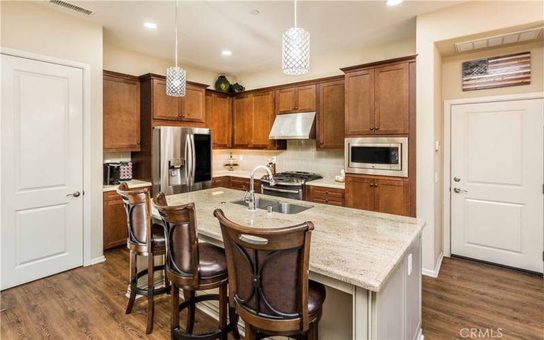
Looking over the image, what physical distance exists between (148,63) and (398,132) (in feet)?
13.0

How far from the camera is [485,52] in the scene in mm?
3381

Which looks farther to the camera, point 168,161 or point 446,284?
point 168,161

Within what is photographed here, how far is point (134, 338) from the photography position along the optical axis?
215cm

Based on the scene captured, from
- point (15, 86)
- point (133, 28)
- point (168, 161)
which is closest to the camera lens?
point (15, 86)

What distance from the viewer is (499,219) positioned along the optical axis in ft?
11.3

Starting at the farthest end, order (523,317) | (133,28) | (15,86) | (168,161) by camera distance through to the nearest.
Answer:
1. (168,161)
2. (133,28)
3. (15,86)
4. (523,317)

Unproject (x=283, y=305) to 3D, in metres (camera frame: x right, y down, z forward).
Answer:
(0.05, 0.61, 1.28)

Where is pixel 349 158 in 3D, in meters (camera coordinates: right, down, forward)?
(1.03, -0.16, 3.78)

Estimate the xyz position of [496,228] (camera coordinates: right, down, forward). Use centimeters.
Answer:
(273, 72, 347)

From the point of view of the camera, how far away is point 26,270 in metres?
3.03

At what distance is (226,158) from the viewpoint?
6.09 m

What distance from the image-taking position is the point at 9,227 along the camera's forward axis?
2.91 metres

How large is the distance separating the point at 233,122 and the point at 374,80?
2.97 m

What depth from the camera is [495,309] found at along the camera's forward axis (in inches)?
99.6

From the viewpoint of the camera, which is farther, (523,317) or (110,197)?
(110,197)

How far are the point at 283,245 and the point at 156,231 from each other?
5.32ft

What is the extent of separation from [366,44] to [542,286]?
11.7 feet

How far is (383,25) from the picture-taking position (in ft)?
11.4

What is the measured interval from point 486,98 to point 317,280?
3.39 meters

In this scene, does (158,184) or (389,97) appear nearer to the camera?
(389,97)

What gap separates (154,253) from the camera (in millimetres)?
2295

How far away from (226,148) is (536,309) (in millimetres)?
4811
